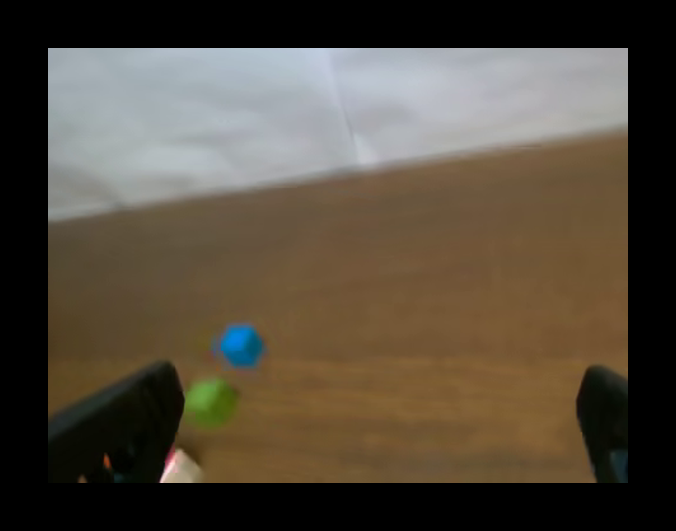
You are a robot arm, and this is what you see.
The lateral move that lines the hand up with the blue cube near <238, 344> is 128 mm to the left.
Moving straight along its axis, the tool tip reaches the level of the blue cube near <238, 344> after 215 mm.
